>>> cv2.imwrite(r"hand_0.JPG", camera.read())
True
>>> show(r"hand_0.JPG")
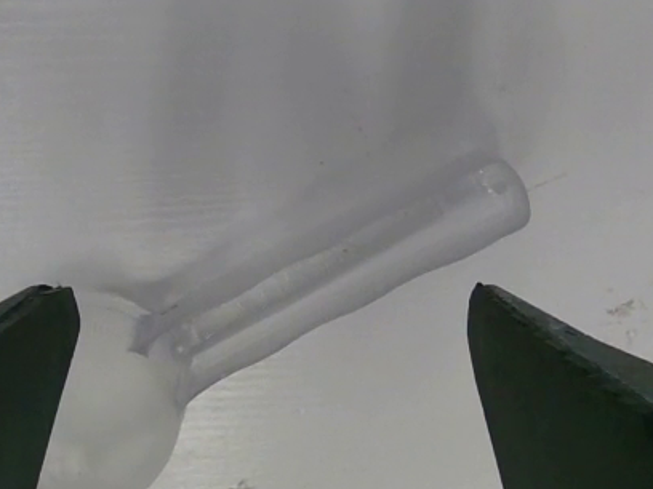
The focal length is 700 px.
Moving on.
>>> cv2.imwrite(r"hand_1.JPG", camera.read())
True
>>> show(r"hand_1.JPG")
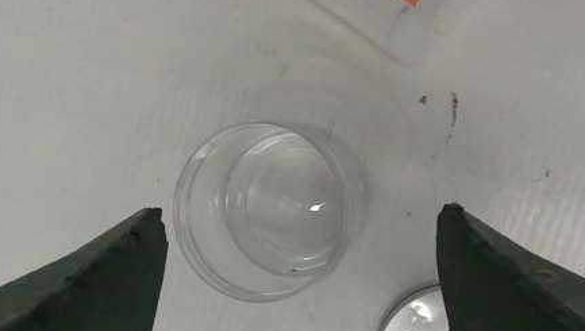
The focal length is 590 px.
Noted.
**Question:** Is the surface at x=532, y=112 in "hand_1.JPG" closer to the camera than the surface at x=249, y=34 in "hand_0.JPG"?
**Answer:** No

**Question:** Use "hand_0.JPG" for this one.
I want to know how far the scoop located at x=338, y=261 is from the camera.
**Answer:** 0.225m

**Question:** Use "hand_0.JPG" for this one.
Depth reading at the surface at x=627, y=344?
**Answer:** 0.256m

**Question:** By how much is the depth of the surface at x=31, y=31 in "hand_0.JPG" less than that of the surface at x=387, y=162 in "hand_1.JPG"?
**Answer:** 0.124m

